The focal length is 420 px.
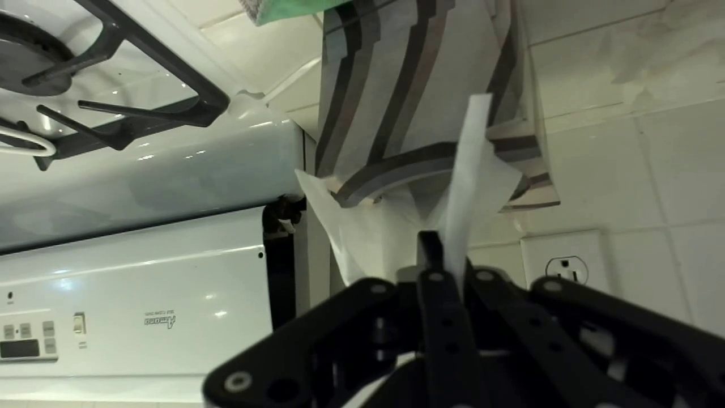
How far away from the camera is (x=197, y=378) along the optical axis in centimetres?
36.3

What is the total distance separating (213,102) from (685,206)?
0.426 metres

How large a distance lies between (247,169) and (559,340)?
1.342ft

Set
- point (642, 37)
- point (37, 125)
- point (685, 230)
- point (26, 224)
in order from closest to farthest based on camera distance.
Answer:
point (642, 37)
point (685, 230)
point (37, 125)
point (26, 224)

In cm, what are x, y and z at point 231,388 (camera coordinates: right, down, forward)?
(-2.7, 3.6, 8.3)

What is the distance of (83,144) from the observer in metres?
0.448

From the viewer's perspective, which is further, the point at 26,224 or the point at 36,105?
the point at 26,224

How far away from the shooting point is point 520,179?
0.691 feet

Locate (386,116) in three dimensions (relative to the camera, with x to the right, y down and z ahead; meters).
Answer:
(0.010, -0.045, 0.204)

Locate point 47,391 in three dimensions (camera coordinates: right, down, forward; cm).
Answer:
(-33.8, 19.6, 44.2)

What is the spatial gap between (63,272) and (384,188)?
398mm

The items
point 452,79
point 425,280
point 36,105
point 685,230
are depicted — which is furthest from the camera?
point 36,105

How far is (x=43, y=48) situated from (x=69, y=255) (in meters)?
0.211

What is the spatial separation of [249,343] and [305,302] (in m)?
0.061

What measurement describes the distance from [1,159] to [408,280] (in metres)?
0.579

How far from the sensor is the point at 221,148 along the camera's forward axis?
0.464m

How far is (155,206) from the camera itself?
1.736 feet

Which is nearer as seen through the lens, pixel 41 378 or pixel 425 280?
pixel 425 280

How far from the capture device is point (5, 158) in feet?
1.611

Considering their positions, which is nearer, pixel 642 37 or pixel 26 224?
pixel 642 37

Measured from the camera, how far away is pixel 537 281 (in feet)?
0.411

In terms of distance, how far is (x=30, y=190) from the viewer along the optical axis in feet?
1.895

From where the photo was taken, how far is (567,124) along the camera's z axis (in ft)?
1.336
